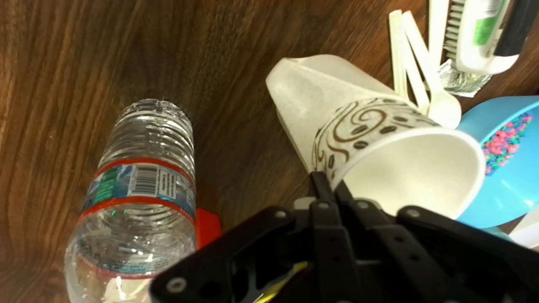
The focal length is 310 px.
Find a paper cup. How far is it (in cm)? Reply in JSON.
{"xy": [406, 162], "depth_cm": 19.1}
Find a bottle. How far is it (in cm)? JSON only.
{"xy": [133, 236], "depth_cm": 14.7}
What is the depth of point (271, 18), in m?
0.25
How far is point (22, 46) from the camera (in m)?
0.23
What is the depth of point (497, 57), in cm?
26.4
